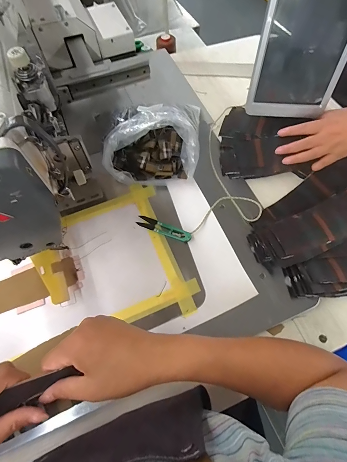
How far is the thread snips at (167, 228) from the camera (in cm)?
47.0
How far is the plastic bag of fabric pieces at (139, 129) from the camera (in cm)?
48.2
